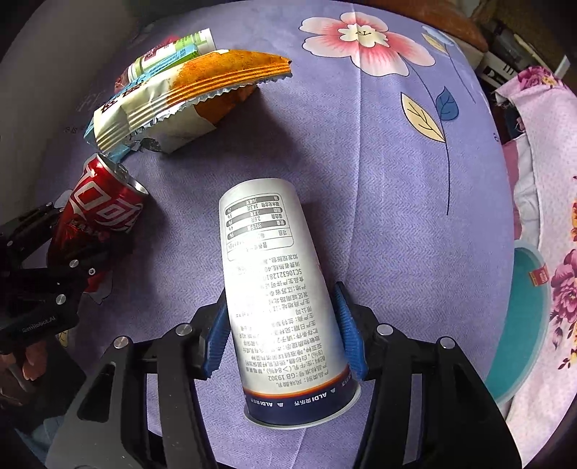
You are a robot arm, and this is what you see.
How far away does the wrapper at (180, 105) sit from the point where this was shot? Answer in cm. Looks like 6.3 cm.
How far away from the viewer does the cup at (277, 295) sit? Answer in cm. It's roughly 8.1 cm from the lens.
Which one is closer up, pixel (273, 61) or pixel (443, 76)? It looks like pixel (273, 61) is nearer.
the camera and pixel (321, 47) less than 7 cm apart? No.
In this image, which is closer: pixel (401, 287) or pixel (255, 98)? Closer: pixel (401, 287)
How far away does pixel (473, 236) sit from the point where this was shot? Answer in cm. It's 11.9 cm away.
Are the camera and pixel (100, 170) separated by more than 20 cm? No.
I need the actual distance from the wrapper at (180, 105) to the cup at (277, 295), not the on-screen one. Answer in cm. It's about 7.9 cm.
